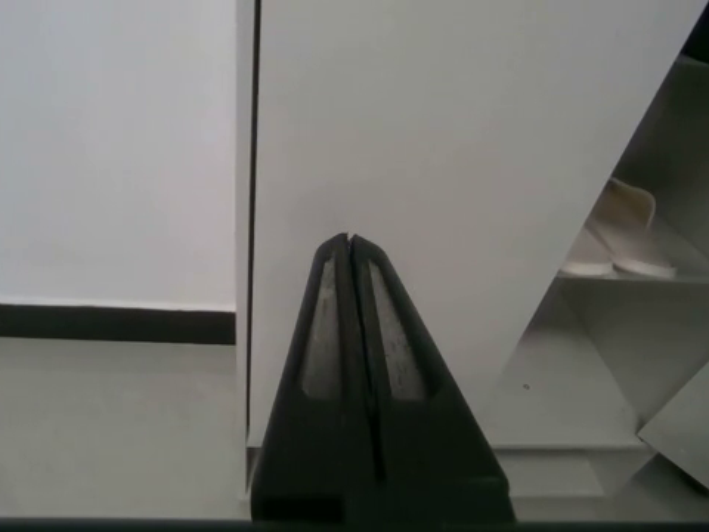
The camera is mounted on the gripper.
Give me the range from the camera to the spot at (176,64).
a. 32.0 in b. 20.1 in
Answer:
b. 20.1 in
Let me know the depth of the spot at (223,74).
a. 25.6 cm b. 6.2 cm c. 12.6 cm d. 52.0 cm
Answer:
d. 52.0 cm
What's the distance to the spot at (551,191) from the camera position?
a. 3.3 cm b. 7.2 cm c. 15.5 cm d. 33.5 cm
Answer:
d. 33.5 cm
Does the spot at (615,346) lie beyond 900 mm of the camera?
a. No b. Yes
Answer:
a. No
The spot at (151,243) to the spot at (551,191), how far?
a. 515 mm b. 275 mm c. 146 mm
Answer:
a. 515 mm
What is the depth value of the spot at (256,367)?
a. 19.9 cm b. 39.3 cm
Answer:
b. 39.3 cm
